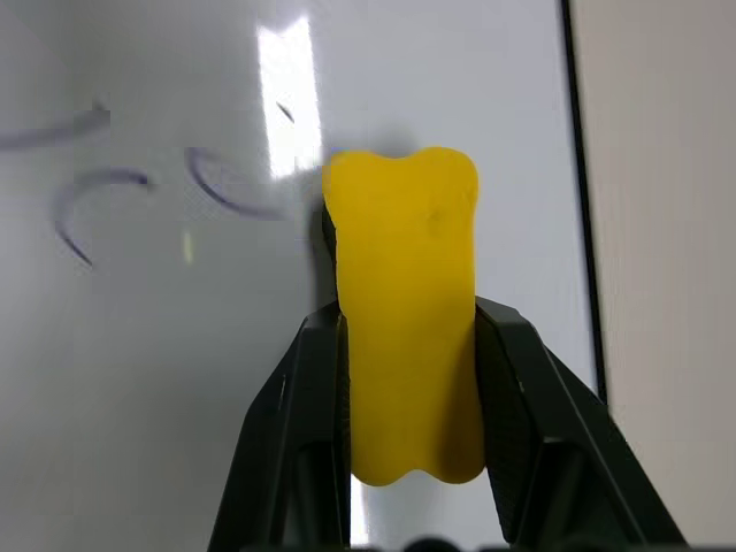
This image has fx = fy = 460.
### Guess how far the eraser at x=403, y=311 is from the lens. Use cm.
roughly 8.8 centimetres

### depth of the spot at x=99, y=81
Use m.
roughly 0.098 metres

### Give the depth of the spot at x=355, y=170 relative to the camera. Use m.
roughly 0.091 metres

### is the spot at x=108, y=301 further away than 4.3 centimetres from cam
yes

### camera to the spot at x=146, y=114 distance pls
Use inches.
roughly 4.0 inches

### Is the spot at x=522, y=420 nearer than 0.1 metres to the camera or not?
yes

